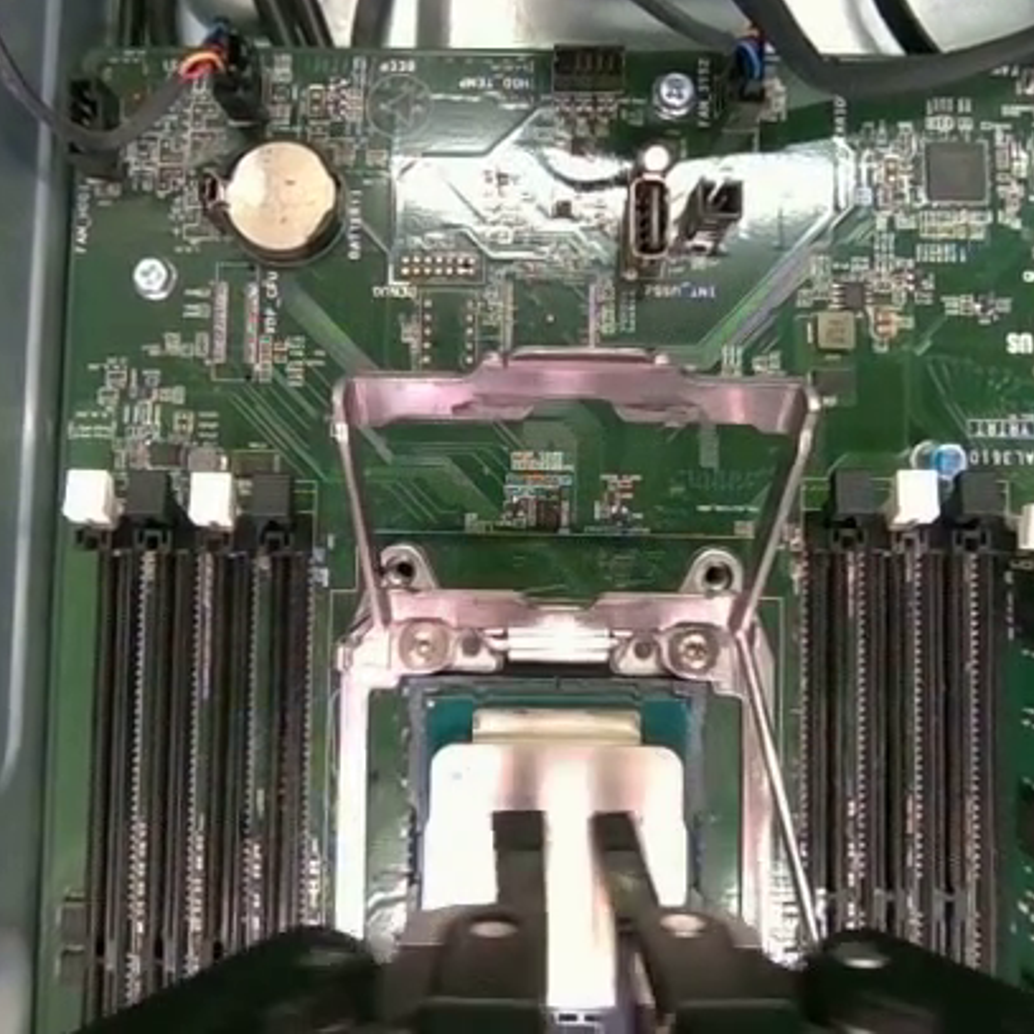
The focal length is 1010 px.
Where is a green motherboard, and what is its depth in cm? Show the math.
Pixel: (1025, 710)
Opposite edges: (682, 54), (682, 887)
Apparent span = 887 − 54 = 833 px
Physical span ≈ 14.6 cm
Distance from the camera = focal length × physical span ÷ apparent span = 1010 × 14.6 ÷ 833 = 17.7 cm
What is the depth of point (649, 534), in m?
0.179
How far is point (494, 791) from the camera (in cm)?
16.7
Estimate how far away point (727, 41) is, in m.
0.160
